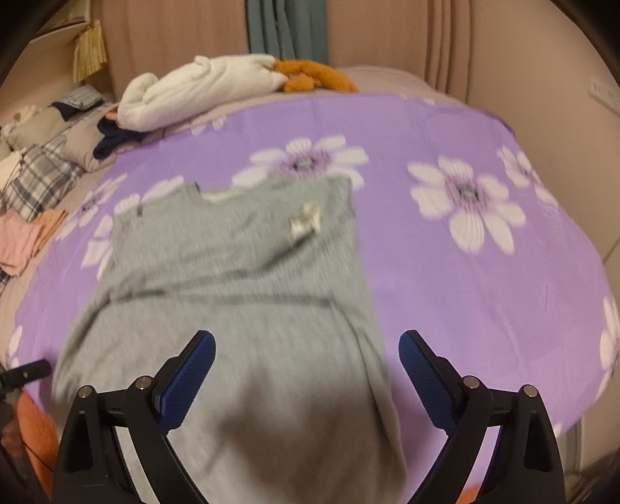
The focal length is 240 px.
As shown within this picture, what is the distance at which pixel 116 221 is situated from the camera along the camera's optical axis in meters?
0.310

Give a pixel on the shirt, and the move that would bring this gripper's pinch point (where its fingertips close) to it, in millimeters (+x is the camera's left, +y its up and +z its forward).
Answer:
(240, 279), offset (70, 23, 105)

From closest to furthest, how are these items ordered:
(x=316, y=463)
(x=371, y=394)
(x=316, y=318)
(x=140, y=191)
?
(x=316, y=463) < (x=371, y=394) < (x=316, y=318) < (x=140, y=191)

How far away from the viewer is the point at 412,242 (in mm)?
258

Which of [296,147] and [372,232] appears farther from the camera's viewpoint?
[296,147]

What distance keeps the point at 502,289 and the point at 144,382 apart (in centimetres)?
31.5

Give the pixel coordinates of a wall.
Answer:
(523, 58)

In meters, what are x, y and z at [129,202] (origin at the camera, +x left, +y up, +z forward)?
(0.378, 0.134, 0.385)

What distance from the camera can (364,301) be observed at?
0.202 meters

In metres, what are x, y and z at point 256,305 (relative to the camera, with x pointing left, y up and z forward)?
(0.048, -0.036, 0.214)

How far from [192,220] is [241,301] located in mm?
166

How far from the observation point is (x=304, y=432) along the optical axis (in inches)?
5.63

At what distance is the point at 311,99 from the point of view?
19.63 inches

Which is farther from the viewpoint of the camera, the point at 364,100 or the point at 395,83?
the point at 395,83

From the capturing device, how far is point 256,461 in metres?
0.128

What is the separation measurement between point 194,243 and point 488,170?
55.4 centimetres

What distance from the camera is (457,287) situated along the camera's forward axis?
0.709 ft

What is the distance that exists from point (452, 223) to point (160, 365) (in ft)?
1.226

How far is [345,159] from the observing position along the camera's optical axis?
15.52 inches
